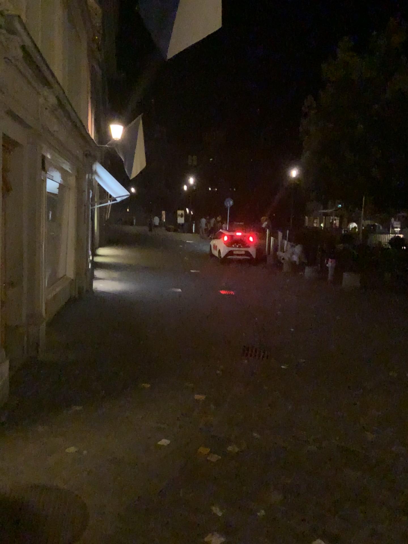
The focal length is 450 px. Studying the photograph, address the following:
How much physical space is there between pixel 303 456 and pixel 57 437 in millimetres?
1783

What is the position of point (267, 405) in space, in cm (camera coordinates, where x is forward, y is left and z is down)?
(417, -59, 129)

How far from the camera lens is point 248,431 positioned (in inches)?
142

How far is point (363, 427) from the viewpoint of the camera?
3758 mm

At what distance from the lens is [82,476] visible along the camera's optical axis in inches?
111

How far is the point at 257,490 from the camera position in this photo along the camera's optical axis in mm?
2771

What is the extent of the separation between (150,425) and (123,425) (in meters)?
0.22

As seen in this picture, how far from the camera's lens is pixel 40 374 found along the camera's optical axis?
4688mm

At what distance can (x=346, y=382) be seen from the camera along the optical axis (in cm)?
489

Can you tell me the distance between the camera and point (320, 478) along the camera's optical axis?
2.94 metres

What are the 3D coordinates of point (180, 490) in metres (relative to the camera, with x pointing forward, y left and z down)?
(2.73, 0.14, 1.36)

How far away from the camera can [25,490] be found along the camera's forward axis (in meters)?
2.64

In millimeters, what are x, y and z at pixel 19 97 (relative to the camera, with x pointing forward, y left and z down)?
(4199, 1705, -1559)

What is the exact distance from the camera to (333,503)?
2.67 m
